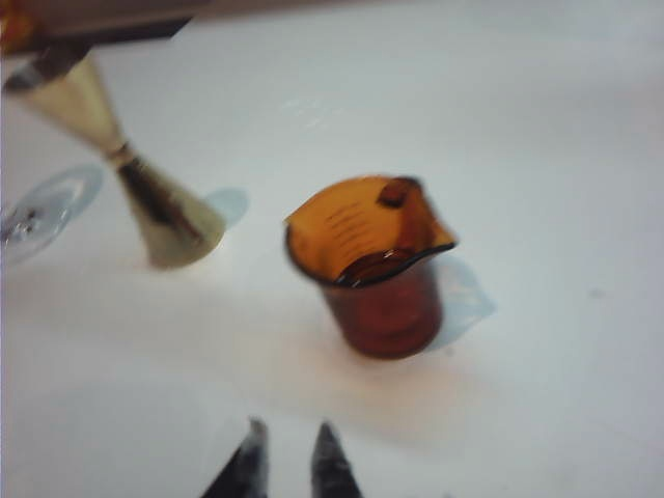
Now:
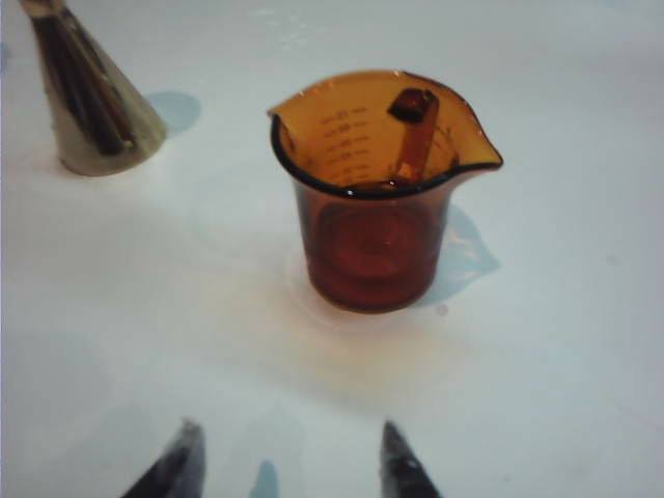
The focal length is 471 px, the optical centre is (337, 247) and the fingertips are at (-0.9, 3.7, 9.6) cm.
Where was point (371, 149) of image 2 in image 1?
[371, 229]
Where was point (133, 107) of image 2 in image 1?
[196, 213]
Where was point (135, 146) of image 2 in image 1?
[203, 240]
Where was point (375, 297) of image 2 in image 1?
[393, 347]
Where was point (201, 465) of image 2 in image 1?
[268, 463]
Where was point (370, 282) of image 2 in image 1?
[385, 337]
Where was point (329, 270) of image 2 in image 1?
[353, 331]
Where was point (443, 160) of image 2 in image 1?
[424, 234]
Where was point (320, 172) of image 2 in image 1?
[334, 255]
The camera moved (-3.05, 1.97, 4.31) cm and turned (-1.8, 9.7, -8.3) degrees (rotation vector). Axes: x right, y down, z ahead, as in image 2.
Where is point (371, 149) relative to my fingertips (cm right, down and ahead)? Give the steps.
In image 1: (371, 229)
Lens distortion: small
Corrected for the turn = (371, 229) rotated by (1.8, -9.7, 8.3) degrees = (295, 213)
Shift in x = 295 - 371 = -76 px
Pixels from centre = 295 - 337 = -42 px
Depth = (focal length * move right - pixels from centre * move ahead) / shift = (471 * (-3.05) - (-42) * 4.31) / (-76) = (-1436.55 - (-181.02)) / (-76) = -1255.53 / (-76) = 16.5 cm
Right of the camera = (x - centre x) * depth / focal length = (371 - 337) * 16.5 / 471 = 1.2 cm
Down from the camera = (y - centre y) * depth / focal length = (149 - 247) * 16.5 / 471 = -3.4 cm
From the fingertips = (right, down, depth) - fingertips = (1.2, -3.4, 16.5) - (-0.9, 3.7, 9.6) = (2.1, -7.1, 6.9) cm
Between the fingers? no
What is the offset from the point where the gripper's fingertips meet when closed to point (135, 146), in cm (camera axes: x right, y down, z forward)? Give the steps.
In image 1: (203, 240)
Lens distortion: small
Corrected for the turn = (203, 240) rotated by (1.8, -9.7, 8.3) degrees = (115, 198)
Shift in y = 198 - 146 = 52 px
Pixels from centre = 198 - 247 = -49 px
Depth = (focal length * move down - pixels from centre * move ahead) / shift = (471 * 1.97 - (-49) * 4.31) / 52 = (927.87 - (-211.19)) / 52 = 1139.06 / 52 = 21.9 cm
Right of the camera = (x - centre x) * depth / focal length = (135 - 337) * 21.9 / 471 = -9.4 cm
Down from the camera = (y - centre y) * depth / focal length = (146 - 247) * 21.9 / 471 = -4.7 cm
From the fingertips = (right, down, depth) - fingertips = (-9.4, -4.7, 21.9) - (-0.9, 3.7, 9.6) = (-8.5, -8.4, 12.3) cm
Between the fingers? no
